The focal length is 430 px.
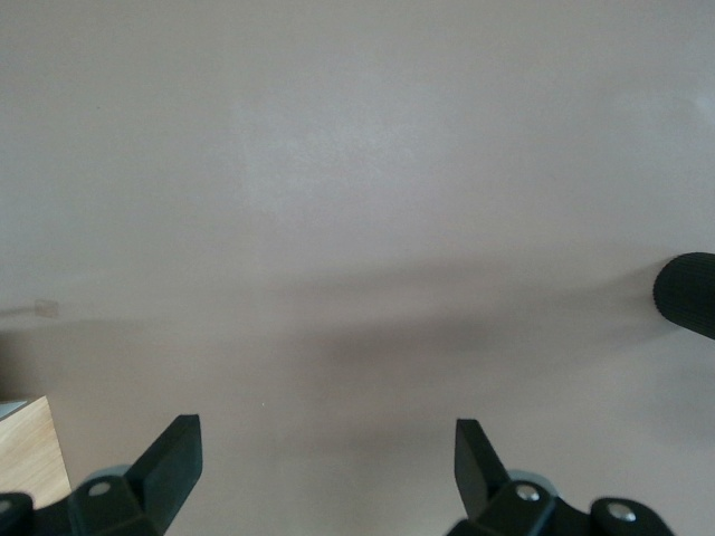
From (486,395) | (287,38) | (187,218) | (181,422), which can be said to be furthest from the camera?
(486,395)

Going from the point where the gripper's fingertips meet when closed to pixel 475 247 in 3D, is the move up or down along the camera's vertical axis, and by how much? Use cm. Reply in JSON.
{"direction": "up", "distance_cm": 8.8}

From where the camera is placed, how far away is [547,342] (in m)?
0.556

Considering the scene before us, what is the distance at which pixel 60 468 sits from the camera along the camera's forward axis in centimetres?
57.9

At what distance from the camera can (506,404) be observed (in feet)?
1.869

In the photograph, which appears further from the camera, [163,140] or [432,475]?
[432,475]

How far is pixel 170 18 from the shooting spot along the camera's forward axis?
497mm

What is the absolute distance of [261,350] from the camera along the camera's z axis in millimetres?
558

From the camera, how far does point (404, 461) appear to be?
1.911 ft

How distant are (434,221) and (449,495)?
376 millimetres

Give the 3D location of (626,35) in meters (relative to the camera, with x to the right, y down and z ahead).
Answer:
(0.310, -0.274, 0.499)

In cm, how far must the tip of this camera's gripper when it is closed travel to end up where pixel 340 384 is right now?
41.2

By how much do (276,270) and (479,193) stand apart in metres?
0.268

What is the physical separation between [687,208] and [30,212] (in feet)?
2.673

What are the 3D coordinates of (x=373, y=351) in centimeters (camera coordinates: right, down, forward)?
(1.7, 10.5, 55.8)

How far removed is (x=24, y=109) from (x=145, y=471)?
0.579 m

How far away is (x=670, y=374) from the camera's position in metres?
0.563

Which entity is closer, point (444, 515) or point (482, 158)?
point (482, 158)

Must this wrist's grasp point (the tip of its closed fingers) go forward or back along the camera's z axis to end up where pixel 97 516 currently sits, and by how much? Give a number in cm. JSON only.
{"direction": "back", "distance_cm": 6.7}

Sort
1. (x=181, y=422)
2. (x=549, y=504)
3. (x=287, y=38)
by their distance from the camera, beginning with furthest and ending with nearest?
(x=287, y=38)
(x=181, y=422)
(x=549, y=504)

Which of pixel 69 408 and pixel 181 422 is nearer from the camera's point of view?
pixel 181 422

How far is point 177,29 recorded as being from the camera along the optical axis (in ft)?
1.636

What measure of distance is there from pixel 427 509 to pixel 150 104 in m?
0.637

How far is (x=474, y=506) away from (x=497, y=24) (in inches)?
20.79

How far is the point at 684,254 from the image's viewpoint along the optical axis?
0.538 metres

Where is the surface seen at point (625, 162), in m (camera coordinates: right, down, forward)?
(0.322, -0.131, 0.521)

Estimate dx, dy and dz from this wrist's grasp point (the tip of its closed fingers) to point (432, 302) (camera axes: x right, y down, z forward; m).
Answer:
(0.103, -0.019, 0.384)
